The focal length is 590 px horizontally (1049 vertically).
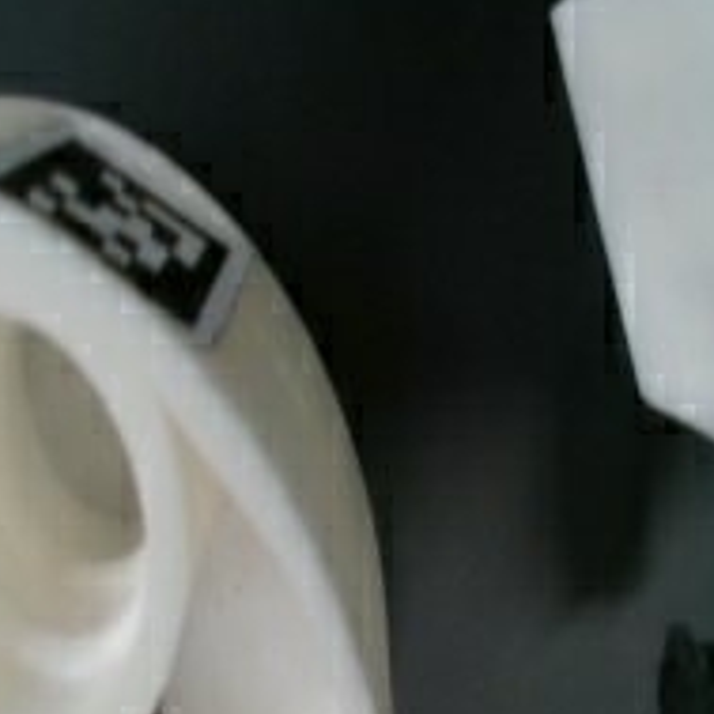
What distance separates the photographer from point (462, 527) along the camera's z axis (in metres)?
0.091

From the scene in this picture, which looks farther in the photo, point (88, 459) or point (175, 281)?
point (88, 459)

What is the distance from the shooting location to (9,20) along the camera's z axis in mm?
77

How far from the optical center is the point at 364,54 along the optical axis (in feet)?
0.259

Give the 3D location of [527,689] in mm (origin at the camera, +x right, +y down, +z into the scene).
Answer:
(28, 30, 96)

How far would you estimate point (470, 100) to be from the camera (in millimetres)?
80

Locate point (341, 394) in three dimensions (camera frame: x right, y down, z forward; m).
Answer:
(-0.002, 0.003, 0.087)

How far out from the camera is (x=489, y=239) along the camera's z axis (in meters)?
0.084

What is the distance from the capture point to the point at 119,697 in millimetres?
66

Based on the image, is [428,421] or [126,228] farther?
[428,421]

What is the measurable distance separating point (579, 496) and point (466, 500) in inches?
0.69

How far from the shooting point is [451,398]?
0.287 feet

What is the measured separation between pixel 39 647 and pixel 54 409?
0.070 feet

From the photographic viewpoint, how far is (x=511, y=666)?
0.314ft

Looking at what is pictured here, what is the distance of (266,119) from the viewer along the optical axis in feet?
0.262

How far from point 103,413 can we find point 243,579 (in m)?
0.024

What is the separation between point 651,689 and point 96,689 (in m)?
0.084

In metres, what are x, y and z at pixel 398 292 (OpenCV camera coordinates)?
(0.006, -0.005, 0.085)

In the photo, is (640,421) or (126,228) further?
(640,421)

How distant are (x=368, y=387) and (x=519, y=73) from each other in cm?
3.2

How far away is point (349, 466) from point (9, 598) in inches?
1.68
